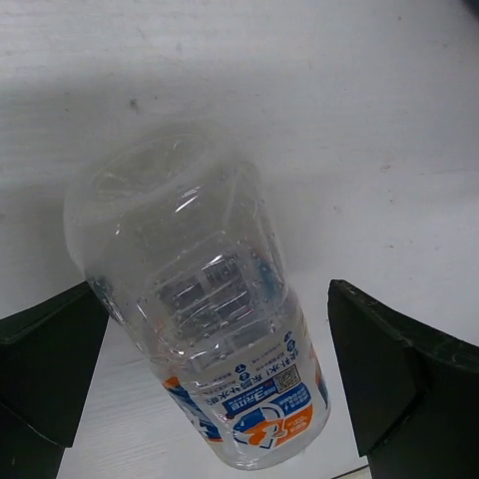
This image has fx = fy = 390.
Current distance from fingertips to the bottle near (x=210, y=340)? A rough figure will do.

approx. 2 centimeters

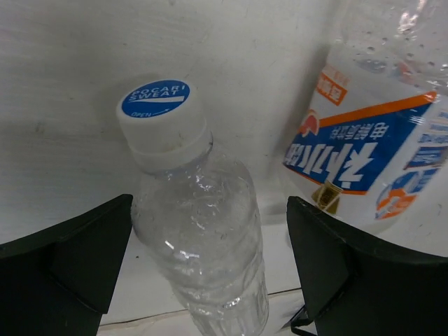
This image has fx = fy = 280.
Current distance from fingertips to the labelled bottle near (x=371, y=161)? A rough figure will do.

approx. 8 centimeters

